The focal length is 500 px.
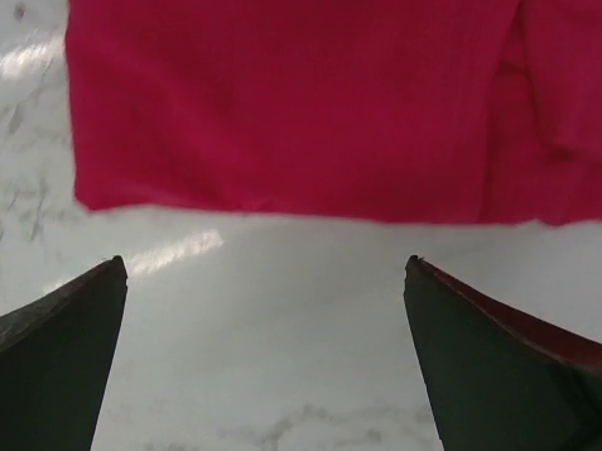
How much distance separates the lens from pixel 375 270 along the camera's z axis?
0.246 metres

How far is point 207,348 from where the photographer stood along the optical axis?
25.2 centimetres

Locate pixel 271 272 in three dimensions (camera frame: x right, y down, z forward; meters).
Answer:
(-0.014, 0.023, 0.243)

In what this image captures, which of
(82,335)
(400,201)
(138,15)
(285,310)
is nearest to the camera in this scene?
(82,335)

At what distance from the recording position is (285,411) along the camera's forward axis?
264 millimetres

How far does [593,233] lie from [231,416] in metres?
0.204

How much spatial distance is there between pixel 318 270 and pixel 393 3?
0.408 feet

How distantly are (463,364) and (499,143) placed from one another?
0.133 m

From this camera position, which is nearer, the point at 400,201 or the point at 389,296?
the point at 400,201

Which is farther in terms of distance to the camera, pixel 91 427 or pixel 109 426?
pixel 109 426

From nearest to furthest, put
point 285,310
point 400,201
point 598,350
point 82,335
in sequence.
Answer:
1. point 598,350
2. point 82,335
3. point 400,201
4. point 285,310

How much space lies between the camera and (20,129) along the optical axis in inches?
8.59

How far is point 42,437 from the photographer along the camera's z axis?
9.4 centimetres

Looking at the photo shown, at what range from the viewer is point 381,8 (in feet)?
0.625

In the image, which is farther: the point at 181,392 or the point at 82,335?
the point at 181,392

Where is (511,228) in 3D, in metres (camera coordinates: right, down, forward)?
(0.102, 0.001, 0.244)

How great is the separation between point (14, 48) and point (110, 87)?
0.183 ft

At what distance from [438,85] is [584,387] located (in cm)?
15.5

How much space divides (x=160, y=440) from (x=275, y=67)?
0.202 meters

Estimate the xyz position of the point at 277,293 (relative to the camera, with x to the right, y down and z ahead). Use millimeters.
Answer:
(-12, 34, 246)

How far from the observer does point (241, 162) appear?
0.208 m

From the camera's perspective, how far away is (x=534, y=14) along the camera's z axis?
0.657 ft

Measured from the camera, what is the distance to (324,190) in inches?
8.54
